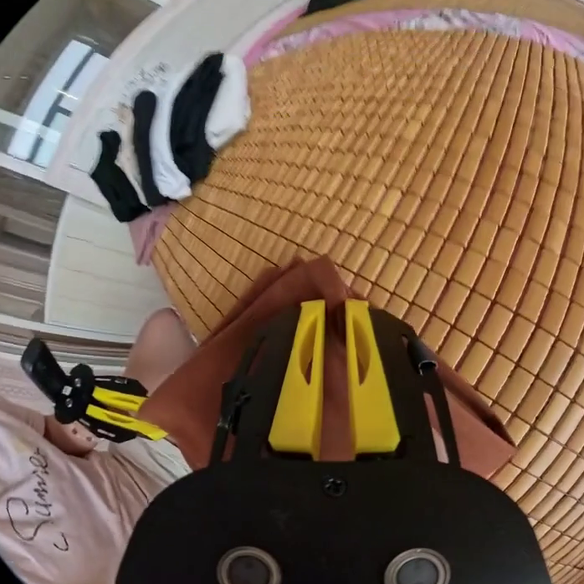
(1) distance from camera to pixel <166, 286>? Answer in inches. Round it. Leave out the unit.
Solution: 24
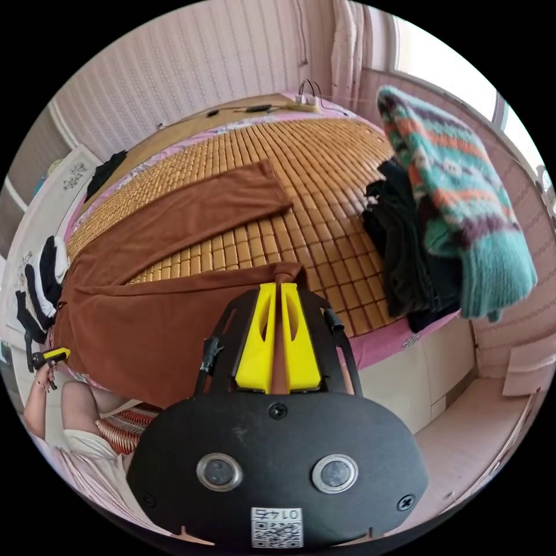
(2) distance from camera to pixel <377, 292>? Answer in inches. Round it. Leave out the unit.
Solution: 9
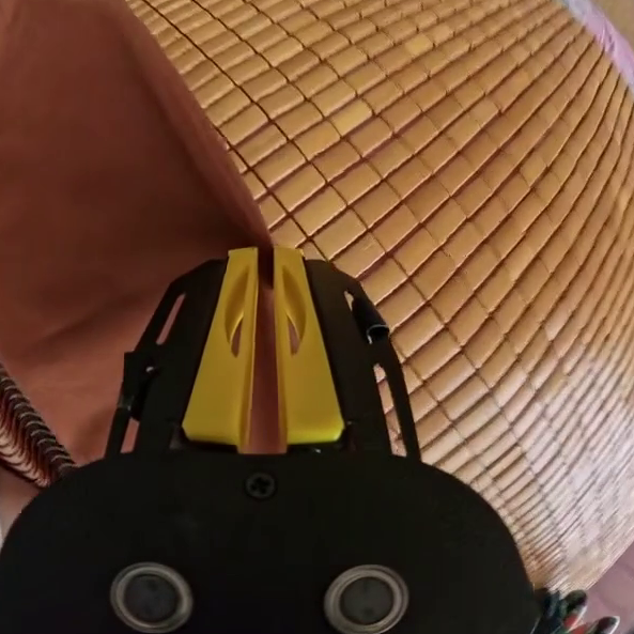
(3) distance from camera to pixel <418, 154>? Answer in inches. Round it. Leave out the unit.
Solution: 9
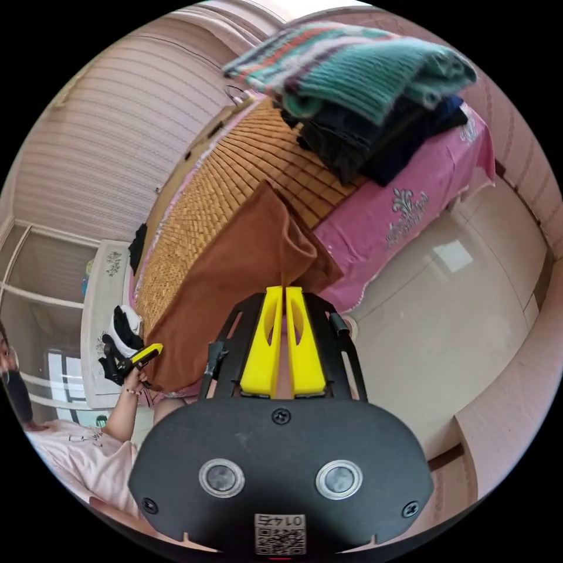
(4) distance from camera to pixel <355, 226>? Answer in inches. Round it. Leave out the unit.
Solution: 9
